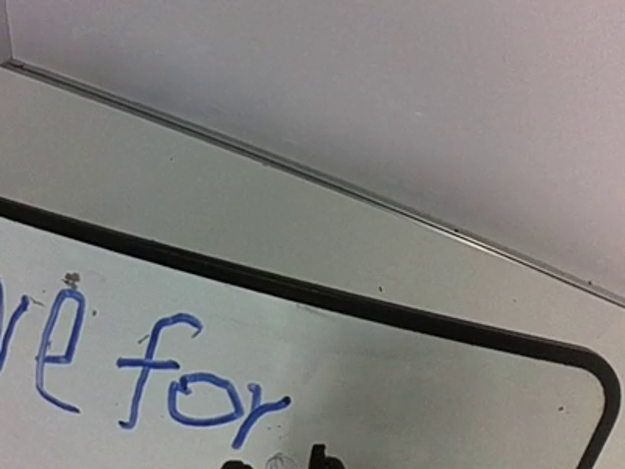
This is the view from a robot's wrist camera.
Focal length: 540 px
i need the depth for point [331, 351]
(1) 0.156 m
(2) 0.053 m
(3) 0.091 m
(1)

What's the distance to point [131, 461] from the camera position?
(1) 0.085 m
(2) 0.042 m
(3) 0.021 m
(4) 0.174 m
(4)

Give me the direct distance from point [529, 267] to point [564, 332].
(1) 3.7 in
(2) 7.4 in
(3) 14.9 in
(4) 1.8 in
(1)

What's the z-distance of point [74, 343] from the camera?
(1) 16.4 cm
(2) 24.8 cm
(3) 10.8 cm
(1)

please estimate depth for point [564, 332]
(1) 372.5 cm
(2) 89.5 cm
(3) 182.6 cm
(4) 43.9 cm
(4)

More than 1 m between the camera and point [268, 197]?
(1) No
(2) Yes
(1)

